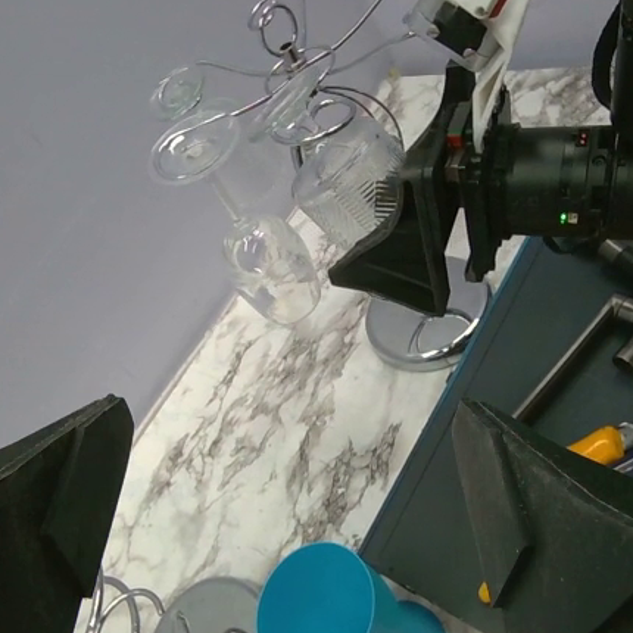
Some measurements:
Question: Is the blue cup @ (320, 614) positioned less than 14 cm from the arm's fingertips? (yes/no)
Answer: no

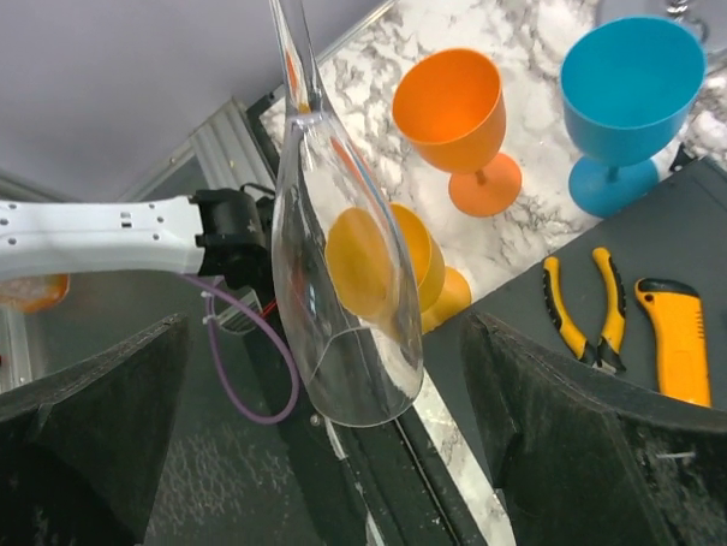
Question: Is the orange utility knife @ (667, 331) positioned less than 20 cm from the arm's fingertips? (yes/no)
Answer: no

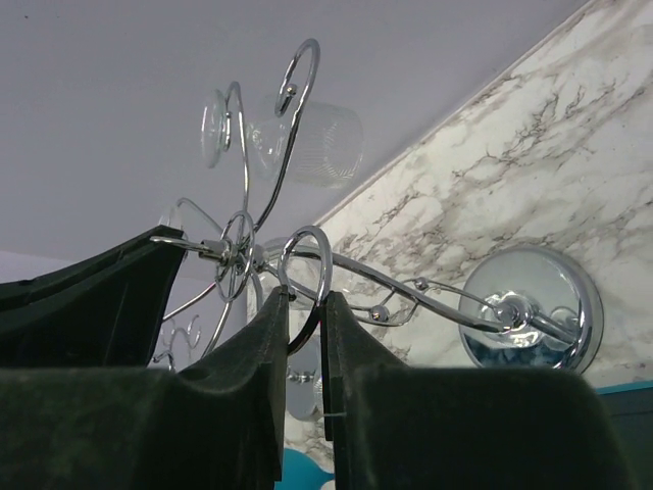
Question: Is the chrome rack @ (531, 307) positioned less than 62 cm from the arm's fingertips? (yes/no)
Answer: yes

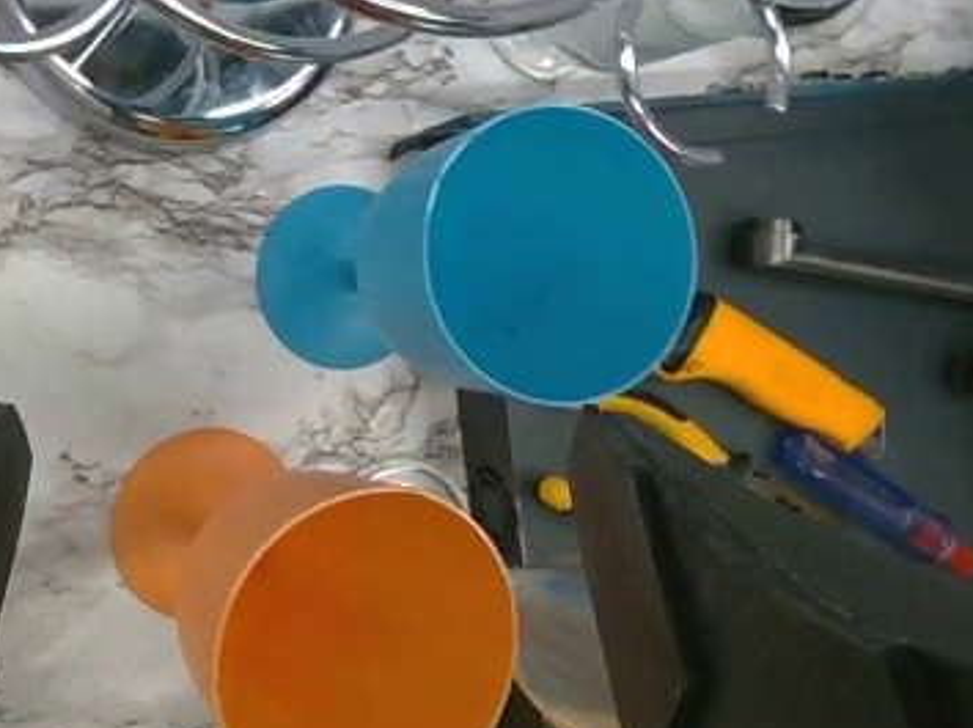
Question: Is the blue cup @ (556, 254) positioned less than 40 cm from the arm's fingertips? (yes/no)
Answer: yes

